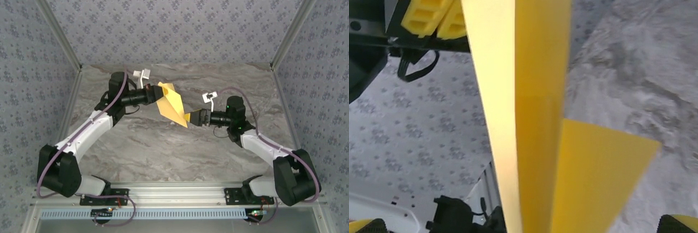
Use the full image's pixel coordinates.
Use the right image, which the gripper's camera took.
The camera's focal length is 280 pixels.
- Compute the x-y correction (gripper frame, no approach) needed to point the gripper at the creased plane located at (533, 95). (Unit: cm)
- Shift it 0.3 centimetres to the right and 4.1 centimetres up.
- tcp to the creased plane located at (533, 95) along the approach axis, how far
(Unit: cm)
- Roughly 1.7 centimetres.
